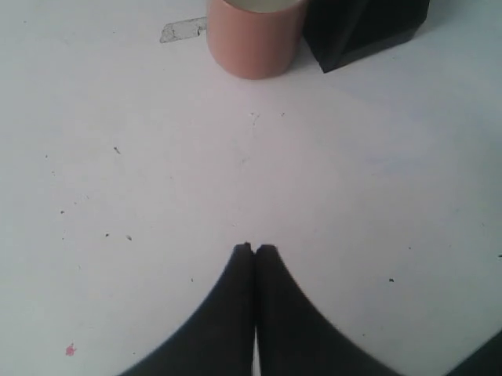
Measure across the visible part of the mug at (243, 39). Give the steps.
Real span ≈ 7.9 cm
Edges: (207, 39), (299, 39)
Apparent span = 299 − 207 = 92 px
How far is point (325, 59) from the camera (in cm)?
35.5
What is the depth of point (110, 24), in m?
0.365
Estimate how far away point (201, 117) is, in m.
0.339
